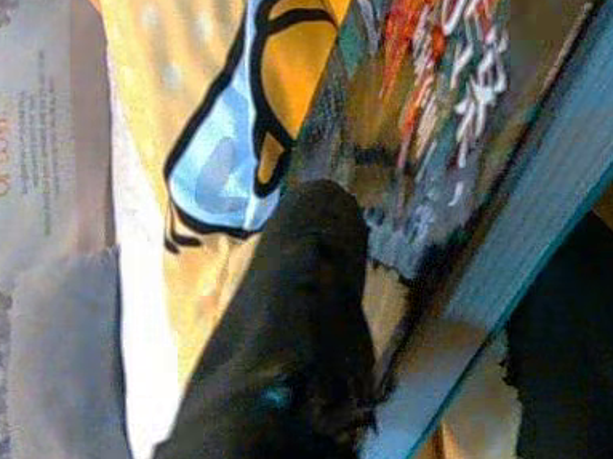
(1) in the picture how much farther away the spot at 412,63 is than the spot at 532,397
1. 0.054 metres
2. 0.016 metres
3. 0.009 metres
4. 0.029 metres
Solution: 1.
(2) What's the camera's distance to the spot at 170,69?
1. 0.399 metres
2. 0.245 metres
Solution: 2.
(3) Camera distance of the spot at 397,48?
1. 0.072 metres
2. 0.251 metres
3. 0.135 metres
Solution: 3.
